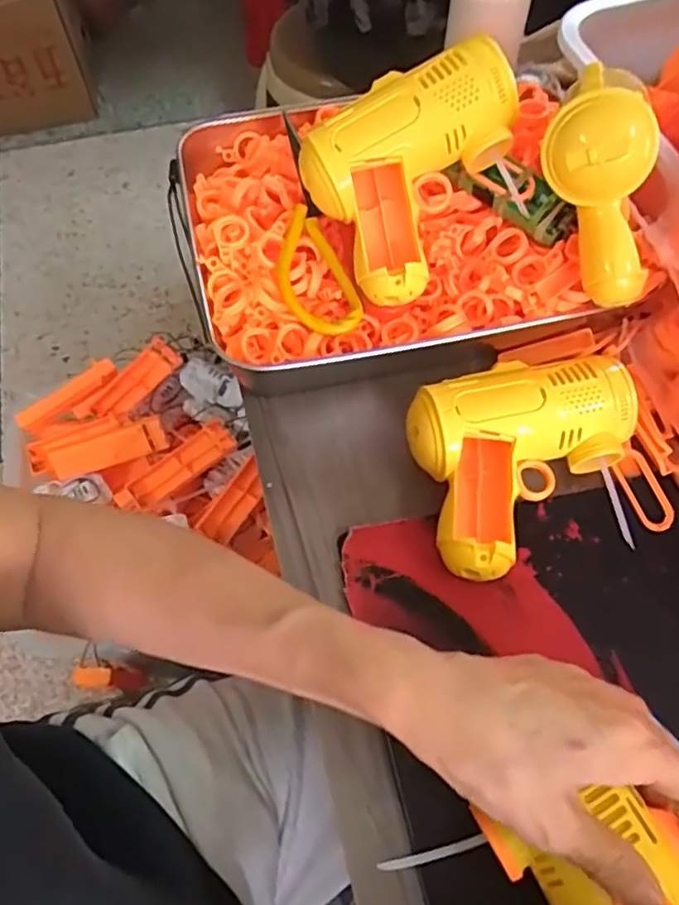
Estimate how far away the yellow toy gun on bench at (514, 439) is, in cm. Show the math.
Edges: (405, 426), (637, 426)
Real size ≈ 14.0 cm
Apparent size = 637 − 405 = 232 px
Focal length ≈ 660 px
Depth = focal length × real size ÷ apparent size = 660 × 14.0 ÷ 232 = 39.8 cm
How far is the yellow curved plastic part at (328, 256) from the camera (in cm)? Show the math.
Edges: (294, 209), (358, 325)
Real size ≈ 8.6 cm
Apparent size = √((358 − 294)² + (325 − 209)²) = 132 px
Depth = focal length × real size ÷ apparent size = 660 × 8.6 ÷ 132 = 43.0 cm
